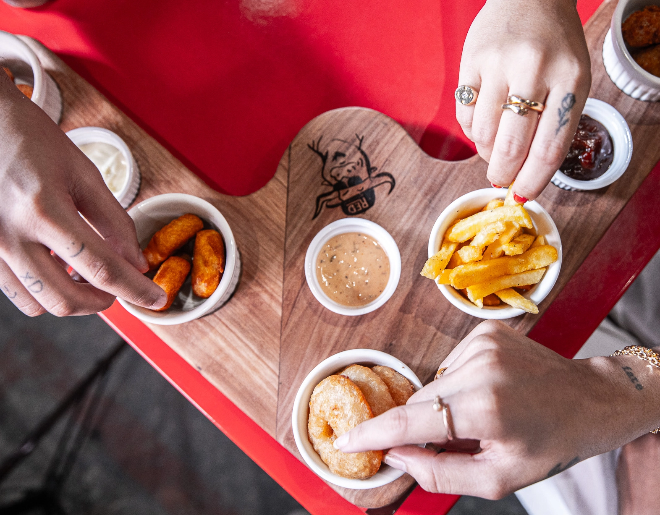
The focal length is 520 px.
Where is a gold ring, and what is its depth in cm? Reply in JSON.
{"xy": [445, 416], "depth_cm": 27.4}
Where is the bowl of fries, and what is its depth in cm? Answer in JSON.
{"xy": [493, 254], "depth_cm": 34.3}
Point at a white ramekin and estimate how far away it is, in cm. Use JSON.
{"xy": [304, 413], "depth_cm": 35.3}
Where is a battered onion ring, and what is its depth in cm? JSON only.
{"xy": [340, 420], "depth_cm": 32.5}
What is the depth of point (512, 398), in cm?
27.7
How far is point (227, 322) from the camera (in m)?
0.39
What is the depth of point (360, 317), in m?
0.39
